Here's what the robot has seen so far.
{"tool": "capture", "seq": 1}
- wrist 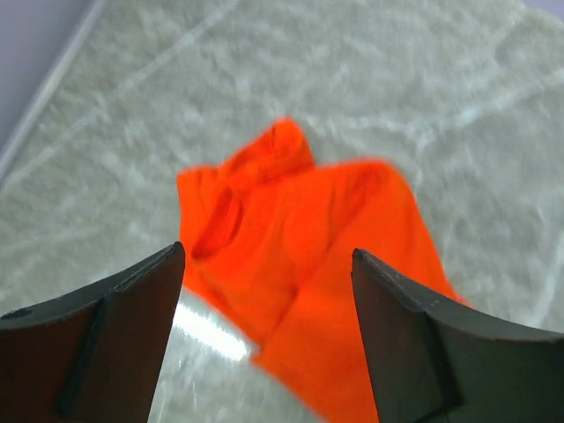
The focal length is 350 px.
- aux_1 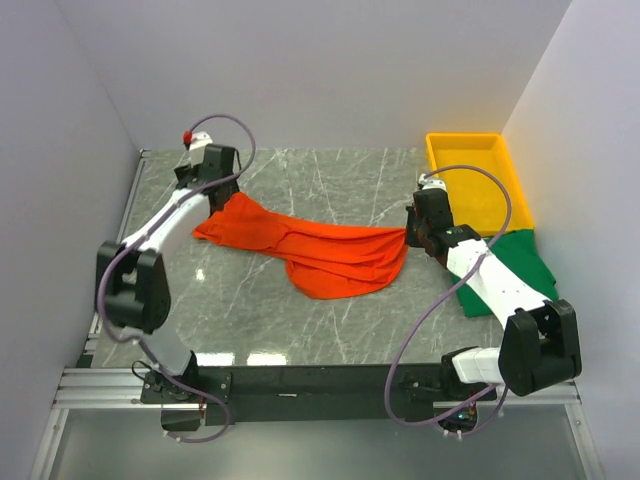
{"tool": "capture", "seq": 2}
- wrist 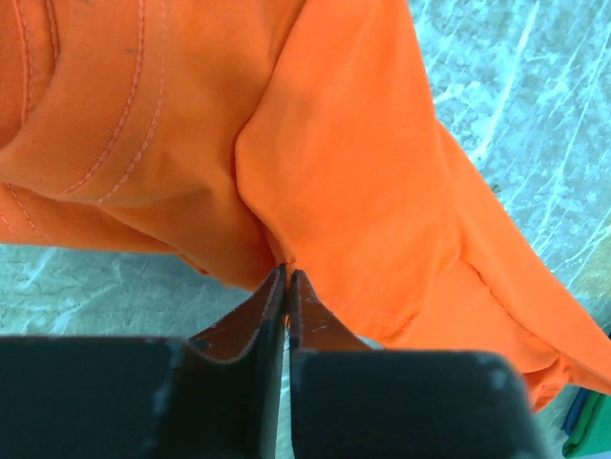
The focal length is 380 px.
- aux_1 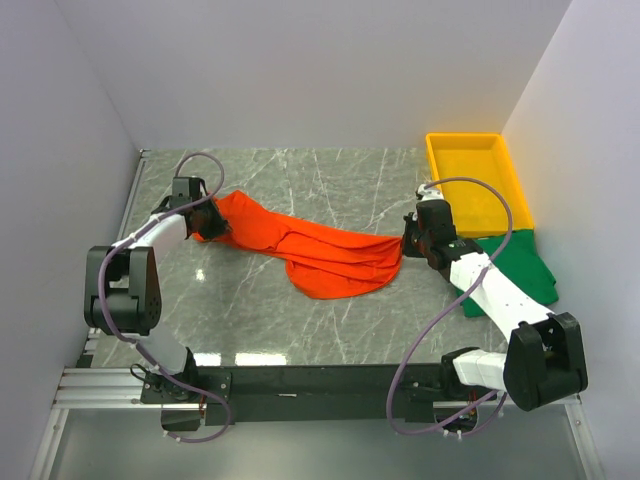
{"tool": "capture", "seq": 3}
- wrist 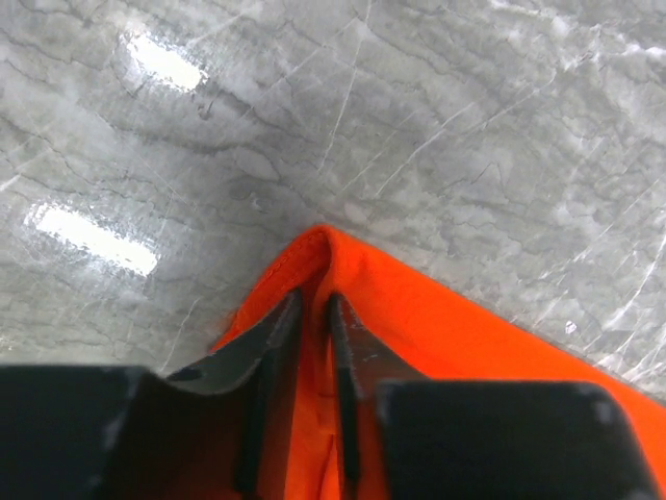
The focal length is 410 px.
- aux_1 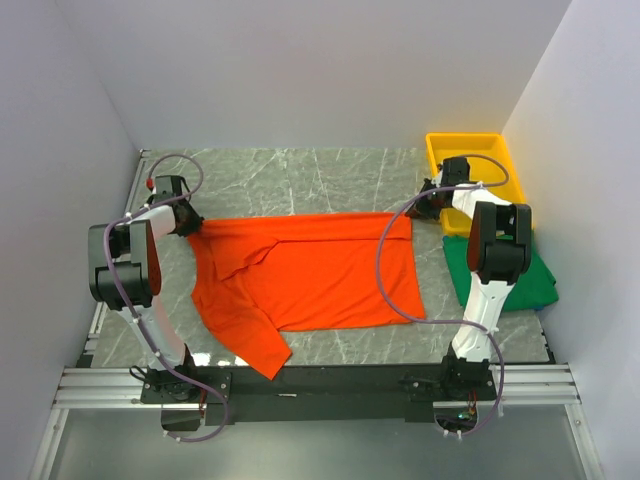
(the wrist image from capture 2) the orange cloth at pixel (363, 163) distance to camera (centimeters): 19.6
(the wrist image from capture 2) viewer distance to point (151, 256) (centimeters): 17.7
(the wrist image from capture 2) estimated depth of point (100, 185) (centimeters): 14.0
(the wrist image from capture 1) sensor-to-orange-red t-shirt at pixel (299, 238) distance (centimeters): 27.4
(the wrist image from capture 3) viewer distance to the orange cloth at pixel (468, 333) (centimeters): 17.5
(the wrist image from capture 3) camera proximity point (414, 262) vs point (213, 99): point (213, 99)
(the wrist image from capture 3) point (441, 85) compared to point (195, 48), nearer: point (195, 48)
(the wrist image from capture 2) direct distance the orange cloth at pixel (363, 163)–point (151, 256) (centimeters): 11.6
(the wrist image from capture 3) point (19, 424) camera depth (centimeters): 3.1
